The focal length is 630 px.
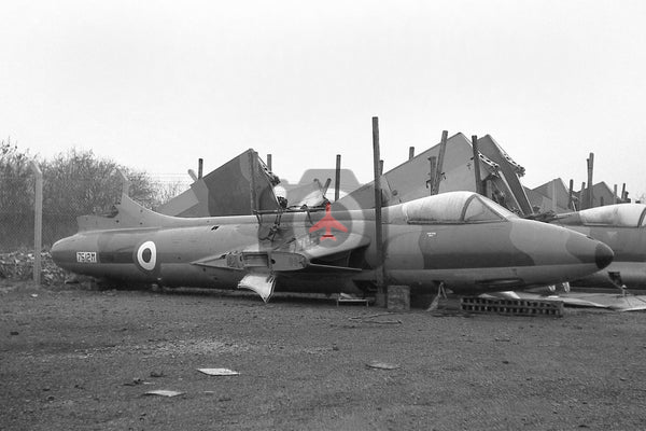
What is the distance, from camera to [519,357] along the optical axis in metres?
5.58

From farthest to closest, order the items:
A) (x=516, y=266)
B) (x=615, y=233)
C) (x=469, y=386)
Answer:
(x=615, y=233) > (x=516, y=266) > (x=469, y=386)

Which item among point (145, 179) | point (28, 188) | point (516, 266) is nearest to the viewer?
point (516, 266)

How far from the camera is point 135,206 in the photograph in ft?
45.3

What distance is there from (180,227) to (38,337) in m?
6.47

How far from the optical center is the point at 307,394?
4.14 meters

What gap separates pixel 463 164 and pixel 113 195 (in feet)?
70.8

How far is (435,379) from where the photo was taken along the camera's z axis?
4.61m

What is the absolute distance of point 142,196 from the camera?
44.1m

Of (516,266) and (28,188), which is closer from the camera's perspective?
(516,266)

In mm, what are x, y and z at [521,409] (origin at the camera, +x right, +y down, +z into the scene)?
(1186, 1160, 3783)

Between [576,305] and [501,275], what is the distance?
2.31 meters

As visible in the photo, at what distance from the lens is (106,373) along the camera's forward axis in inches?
186

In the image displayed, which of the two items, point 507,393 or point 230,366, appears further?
point 230,366

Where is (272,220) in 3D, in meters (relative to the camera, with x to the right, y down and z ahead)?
(-0.91, 0.09, 11.50)

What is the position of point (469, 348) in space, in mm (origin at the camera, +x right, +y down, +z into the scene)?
(1397, 1264, 6023)

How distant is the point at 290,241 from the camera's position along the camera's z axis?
1102 cm

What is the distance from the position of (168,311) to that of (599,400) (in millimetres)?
6422

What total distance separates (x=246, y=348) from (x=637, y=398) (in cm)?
334

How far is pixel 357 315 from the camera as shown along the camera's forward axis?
8891 millimetres

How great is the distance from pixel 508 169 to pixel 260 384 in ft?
45.9

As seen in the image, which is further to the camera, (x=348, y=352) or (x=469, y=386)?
(x=348, y=352)

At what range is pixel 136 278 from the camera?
43.1ft
